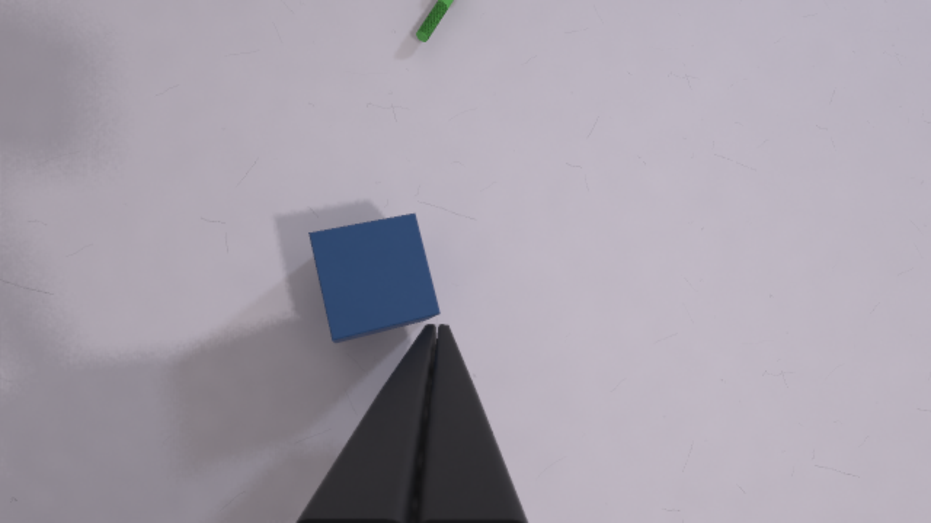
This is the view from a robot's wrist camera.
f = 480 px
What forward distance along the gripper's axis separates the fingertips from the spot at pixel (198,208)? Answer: Approx. 4.0 centimetres.
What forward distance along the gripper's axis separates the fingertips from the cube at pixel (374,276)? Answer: Approx. 0.5 centimetres.
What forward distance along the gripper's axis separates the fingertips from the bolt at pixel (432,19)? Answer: Approx. 10.9 centimetres.
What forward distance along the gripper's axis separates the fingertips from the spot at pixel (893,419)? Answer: Approx. 4.4 centimetres.
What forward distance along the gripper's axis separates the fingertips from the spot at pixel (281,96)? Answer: Approx. 7.7 centimetres.
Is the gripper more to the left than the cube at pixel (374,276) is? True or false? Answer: False
